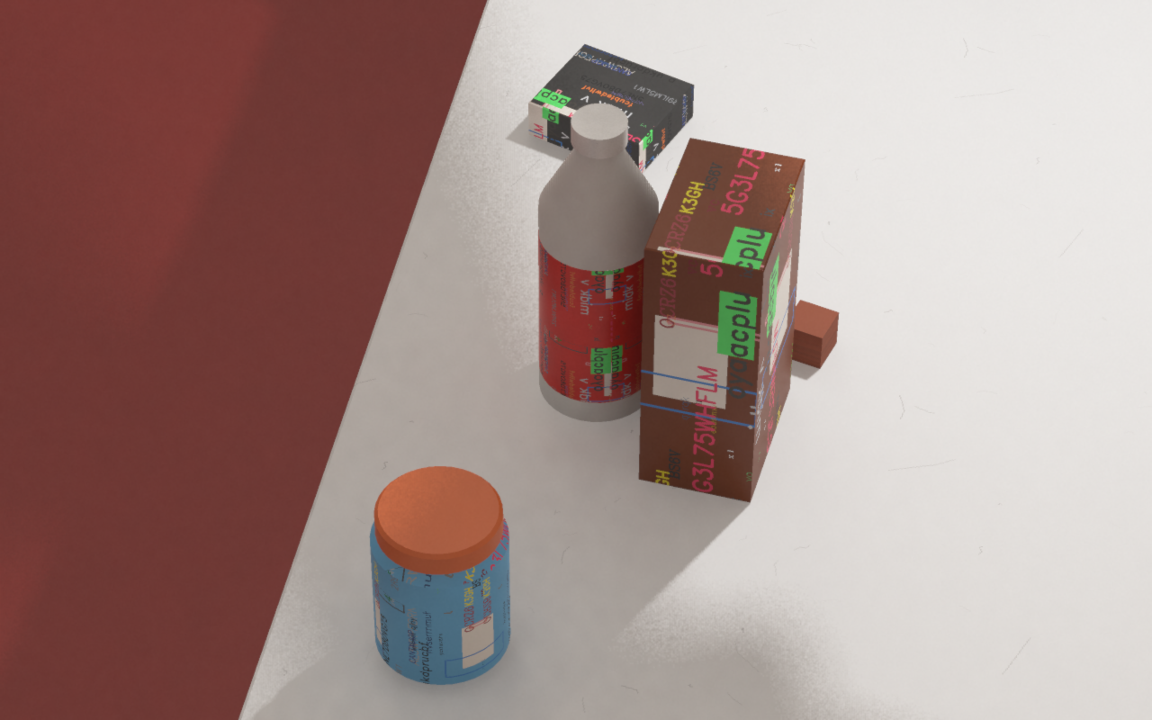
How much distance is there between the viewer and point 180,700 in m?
2.688

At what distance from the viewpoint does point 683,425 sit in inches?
71.69

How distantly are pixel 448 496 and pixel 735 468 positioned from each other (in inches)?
7.58

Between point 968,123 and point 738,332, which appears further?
point 968,123

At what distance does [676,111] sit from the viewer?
2.057m

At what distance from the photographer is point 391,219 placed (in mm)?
3106

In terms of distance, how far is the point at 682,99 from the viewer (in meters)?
2.059

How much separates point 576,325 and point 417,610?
0.704 feet

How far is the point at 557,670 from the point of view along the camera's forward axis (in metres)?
1.761

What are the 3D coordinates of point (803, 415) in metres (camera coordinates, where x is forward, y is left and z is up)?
(1.897, -0.127, -0.031)

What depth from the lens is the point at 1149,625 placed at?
5.854ft

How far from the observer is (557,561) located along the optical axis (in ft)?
5.959

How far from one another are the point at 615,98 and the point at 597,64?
0.114 ft

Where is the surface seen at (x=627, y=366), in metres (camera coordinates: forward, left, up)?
(1.869, -0.029, -0.004)

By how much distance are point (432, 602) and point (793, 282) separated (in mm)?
287

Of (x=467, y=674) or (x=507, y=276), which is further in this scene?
(x=507, y=276)

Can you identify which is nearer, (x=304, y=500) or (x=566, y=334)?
(x=566, y=334)
